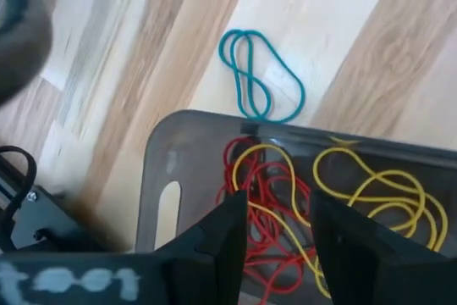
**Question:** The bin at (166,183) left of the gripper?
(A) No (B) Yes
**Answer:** B

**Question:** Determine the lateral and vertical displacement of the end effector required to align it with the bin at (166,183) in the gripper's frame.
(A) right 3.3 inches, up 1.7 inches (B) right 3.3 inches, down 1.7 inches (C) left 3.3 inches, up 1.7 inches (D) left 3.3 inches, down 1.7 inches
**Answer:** D

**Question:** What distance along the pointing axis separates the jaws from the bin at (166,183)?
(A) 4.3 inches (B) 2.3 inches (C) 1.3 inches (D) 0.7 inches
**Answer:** A

